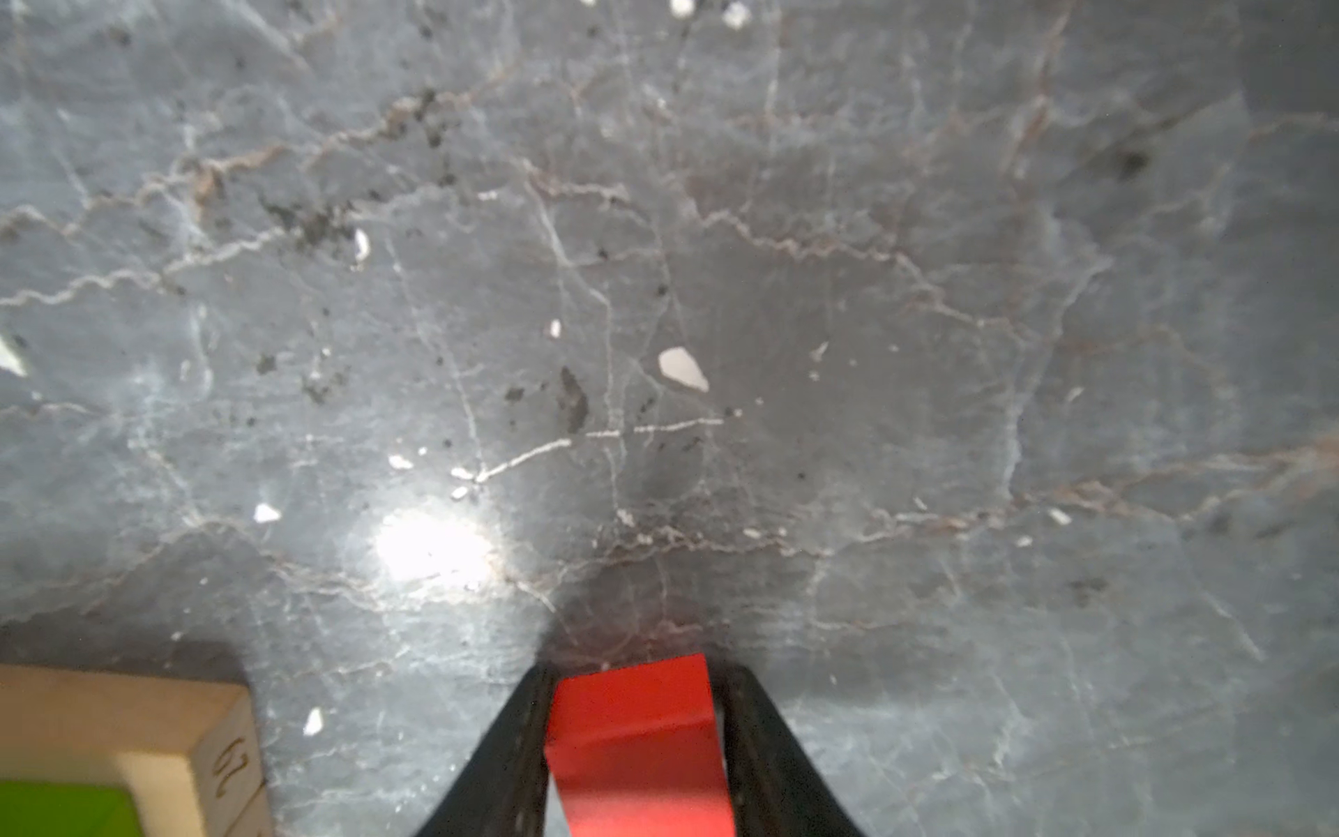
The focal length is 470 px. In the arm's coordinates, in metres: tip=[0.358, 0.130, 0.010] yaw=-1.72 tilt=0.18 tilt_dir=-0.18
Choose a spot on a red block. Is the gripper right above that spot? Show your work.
Red block: pixel (637, 747)
Where the gripper would land: (634, 687)
Offset right in the image ≈ 0.001 m
Offset up in the image ≈ 0.000 m
Image right, in the arm's axes = (cos(yaw), sin(yaw)) = (cos(-1.72), sin(-1.72)) = (-0.149, -0.989)
Image up, in the arm's axes = (-sin(yaw), cos(yaw)) = (0.989, -0.149)
Move = offset right * image right + offset up * image up = 0.001 * (-0.149, -0.989) + 0.000 * (0.989, -0.149) = (0.000, -0.001) m
Goal = tip + move = (0.358, 0.130) + (0.000, -0.001) = (0.358, 0.129) m
Distance to move = sqrt(0.000^2 + (-0.001)^2) = 0.001 m
Lined up (within 0.02 m)? 0.001 < 0.02, so yes
